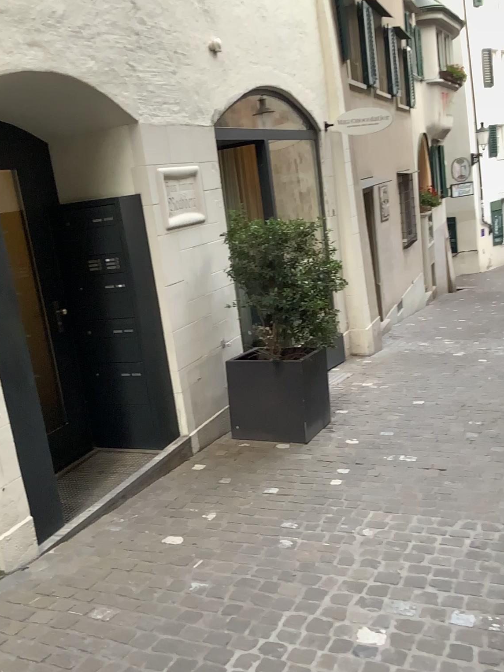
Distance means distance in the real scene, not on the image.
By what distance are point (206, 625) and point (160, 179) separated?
3023 mm

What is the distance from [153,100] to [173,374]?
1.82 metres

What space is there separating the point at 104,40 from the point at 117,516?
2.76m

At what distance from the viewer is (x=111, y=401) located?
4.80 meters

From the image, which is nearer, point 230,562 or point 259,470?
point 230,562

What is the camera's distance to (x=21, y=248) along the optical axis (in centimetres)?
450

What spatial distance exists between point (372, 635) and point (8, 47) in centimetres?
310

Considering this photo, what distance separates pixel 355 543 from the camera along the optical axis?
3.37 meters

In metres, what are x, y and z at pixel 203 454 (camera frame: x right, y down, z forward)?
(-0.34, 0.82, 4.89)

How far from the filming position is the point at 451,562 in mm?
3101

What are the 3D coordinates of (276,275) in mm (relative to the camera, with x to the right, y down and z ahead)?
(167, -419, 4905)

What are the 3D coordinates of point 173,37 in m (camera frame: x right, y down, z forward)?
(-0.55, -2.07, 4.94)

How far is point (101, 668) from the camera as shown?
2453 millimetres

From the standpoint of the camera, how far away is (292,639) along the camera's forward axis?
2.59 m

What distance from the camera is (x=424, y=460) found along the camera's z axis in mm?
4442

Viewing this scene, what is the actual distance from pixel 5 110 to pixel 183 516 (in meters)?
2.50

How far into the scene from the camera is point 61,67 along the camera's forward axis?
3751mm

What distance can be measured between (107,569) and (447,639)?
155 centimetres

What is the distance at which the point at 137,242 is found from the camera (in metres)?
4.57
